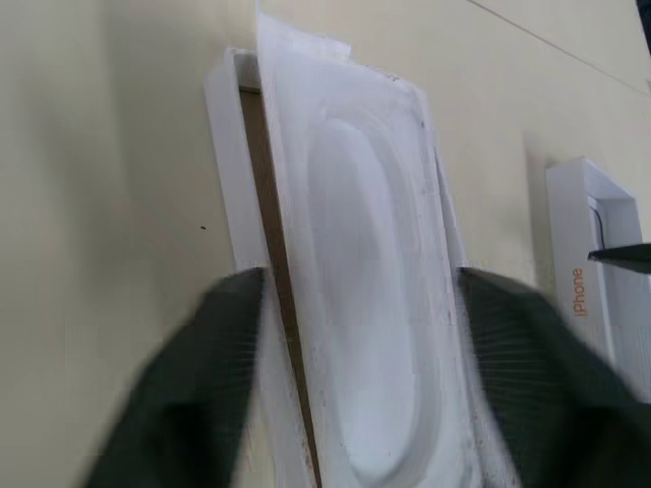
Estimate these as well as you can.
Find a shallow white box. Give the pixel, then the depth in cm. 232,193, 12.3 cm
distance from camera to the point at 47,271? Approximately 9.9 cm.
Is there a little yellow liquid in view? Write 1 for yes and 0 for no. 0
